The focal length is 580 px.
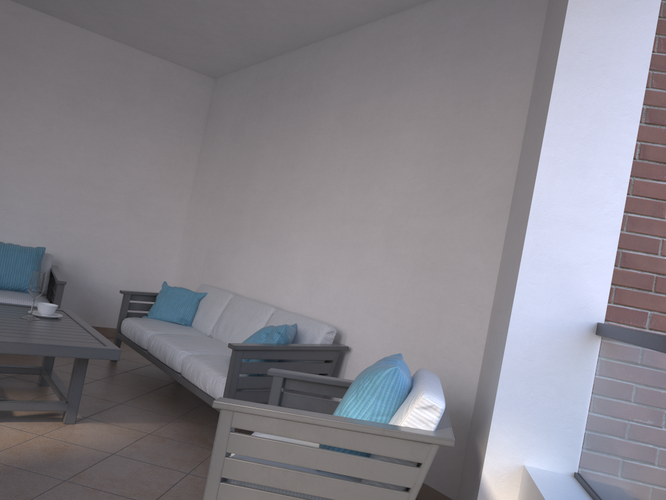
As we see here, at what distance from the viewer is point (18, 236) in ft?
17.4

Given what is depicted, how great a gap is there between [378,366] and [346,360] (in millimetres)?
1590

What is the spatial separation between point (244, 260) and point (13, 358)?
1910 millimetres

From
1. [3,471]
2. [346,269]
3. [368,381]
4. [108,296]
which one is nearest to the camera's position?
[368,381]

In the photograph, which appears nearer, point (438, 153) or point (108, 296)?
point (438, 153)

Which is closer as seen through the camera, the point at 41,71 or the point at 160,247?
the point at 41,71

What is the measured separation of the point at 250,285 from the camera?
4867mm

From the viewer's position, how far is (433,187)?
336 centimetres

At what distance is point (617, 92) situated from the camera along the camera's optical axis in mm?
2299

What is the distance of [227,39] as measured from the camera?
198 inches

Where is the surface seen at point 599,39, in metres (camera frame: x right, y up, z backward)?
(1.07, 0.85, -2.32)

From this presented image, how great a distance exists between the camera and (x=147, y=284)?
6.04m

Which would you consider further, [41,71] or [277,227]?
[41,71]

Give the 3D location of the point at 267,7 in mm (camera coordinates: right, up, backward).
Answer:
(-479, 1775, -4226)

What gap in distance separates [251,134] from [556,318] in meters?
3.73

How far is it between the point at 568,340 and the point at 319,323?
1749 millimetres

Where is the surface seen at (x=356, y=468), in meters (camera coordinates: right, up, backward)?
(0.07, -0.71, -1.87)

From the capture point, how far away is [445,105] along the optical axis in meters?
3.40

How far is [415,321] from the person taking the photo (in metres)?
3.28

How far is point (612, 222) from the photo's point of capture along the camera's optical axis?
2.27 m

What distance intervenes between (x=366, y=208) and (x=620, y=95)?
5.93ft

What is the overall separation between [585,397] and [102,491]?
2021 millimetres

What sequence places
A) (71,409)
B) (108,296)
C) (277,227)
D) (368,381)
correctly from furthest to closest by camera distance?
1. (108,296)
2. (277,227)
3. (71,409)
4. (368,381)
